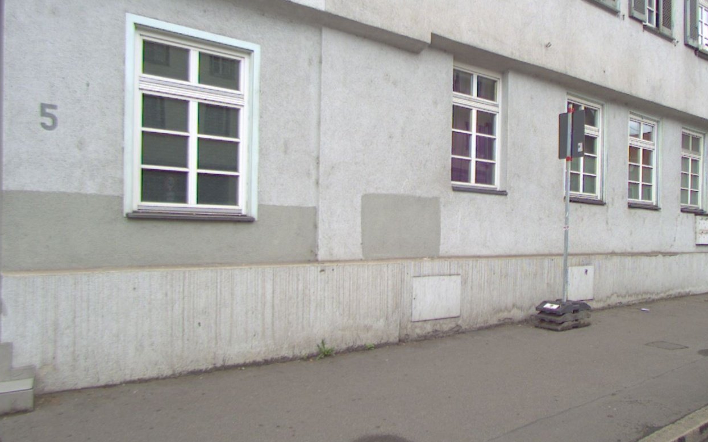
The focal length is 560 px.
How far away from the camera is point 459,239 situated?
7275 mm

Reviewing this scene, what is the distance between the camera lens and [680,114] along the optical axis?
10.8 metres

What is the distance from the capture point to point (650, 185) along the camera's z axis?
34.1 feet

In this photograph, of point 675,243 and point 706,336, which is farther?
point 675,243

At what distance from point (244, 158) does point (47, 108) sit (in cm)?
172

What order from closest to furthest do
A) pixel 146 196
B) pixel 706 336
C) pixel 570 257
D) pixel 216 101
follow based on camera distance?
1. pixel 146 196
2. pixel 216 101
3. pixel 706 336
4. pixel 570 257

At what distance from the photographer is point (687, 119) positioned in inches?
434

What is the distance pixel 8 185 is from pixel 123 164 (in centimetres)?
84

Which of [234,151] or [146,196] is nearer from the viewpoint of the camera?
[146,196]

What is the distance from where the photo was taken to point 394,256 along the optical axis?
6.59m

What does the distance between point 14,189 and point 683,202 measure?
1125cm

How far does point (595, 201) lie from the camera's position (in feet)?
30.1

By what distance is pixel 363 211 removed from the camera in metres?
6.40

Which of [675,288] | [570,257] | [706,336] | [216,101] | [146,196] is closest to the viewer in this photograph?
[146,196]

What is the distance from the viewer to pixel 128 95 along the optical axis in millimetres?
5106

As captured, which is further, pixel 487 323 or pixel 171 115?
pixel 487 323

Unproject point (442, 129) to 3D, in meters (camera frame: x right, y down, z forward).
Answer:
(1.14, -1.12, 7.14)

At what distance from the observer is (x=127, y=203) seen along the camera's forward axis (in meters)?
5.08

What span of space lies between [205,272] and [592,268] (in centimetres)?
637

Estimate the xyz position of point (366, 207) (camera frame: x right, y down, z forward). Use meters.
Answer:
(0.16, -0.14, 6.40)

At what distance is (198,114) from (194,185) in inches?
25.5

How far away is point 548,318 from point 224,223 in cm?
451

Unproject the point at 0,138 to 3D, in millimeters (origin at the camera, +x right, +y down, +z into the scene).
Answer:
(-2762, -625, 4734)
